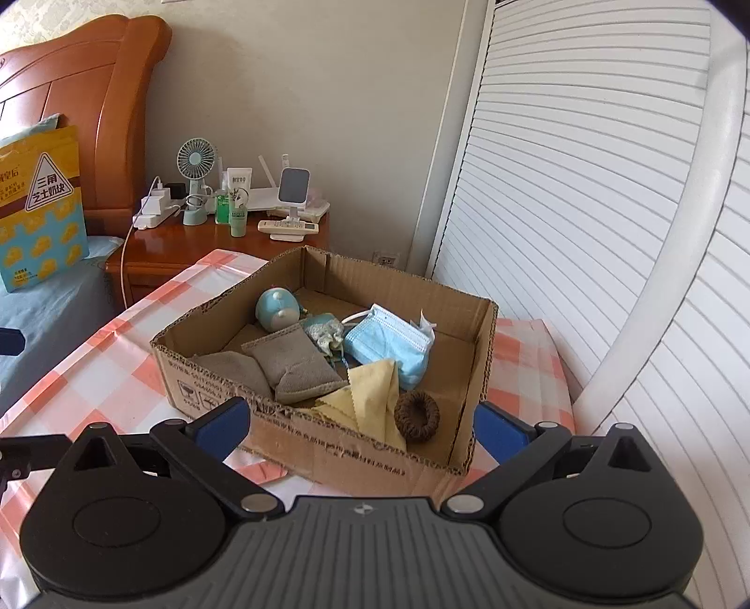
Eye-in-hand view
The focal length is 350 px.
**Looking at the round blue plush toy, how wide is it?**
4.6 centimetres.

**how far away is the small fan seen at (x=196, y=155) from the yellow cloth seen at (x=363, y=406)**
72.9 centimetres.

